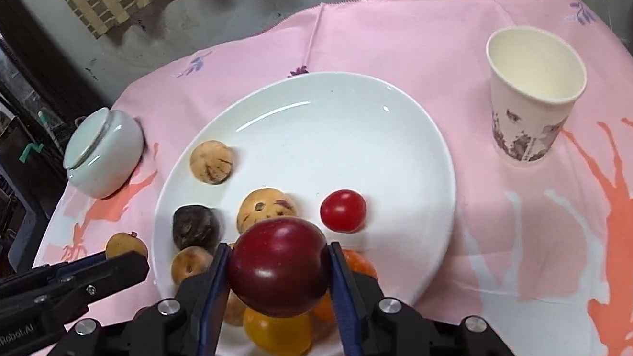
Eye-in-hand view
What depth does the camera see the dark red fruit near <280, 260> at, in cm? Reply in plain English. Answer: In this image, the depth of the dark red fruit near <280, 260> is roughly 9.9 cm.
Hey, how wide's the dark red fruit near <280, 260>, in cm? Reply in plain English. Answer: The dark red fruit near <280, 260> is approximately 3.8 cm in width.
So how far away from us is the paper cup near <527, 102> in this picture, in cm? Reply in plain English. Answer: The camera is separated from the paper cup near <527, 102> by 11.6 cm.
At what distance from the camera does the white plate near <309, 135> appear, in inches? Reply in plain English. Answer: The white plate near <309, 135> is at a depth of 10.6 in.
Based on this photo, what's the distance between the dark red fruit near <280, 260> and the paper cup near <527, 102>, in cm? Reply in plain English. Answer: The paper cup near <527, 102> lies at a distance from the dark red fruit near <280, 260> of about 15.5 cm.
